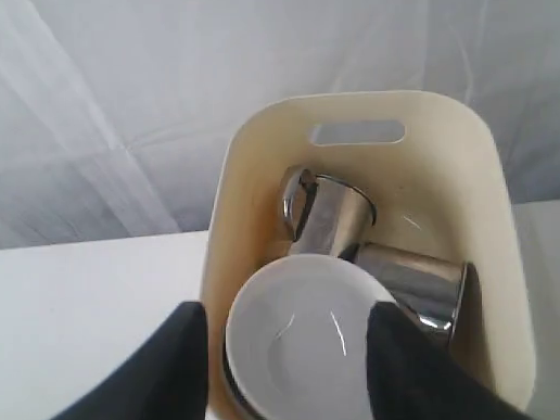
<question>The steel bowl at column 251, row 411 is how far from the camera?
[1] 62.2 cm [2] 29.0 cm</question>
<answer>[2] 29.0 cm</answer>
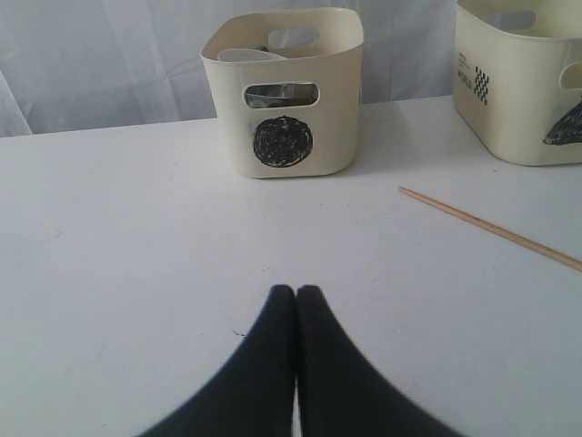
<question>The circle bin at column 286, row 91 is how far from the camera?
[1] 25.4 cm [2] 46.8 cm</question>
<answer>[2] 46.8 cm</answer>
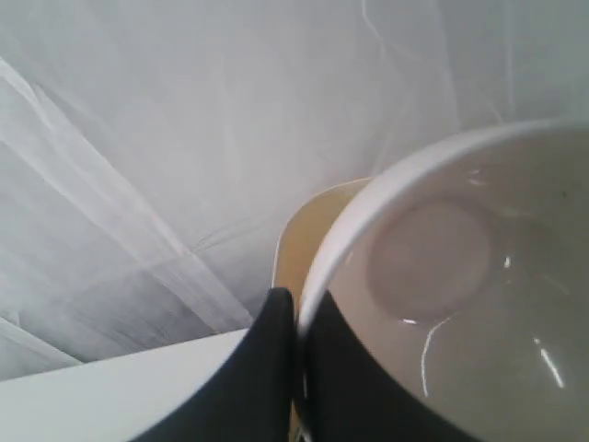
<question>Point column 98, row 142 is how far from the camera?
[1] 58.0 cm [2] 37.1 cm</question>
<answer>[2] 37.1 cm</answer>
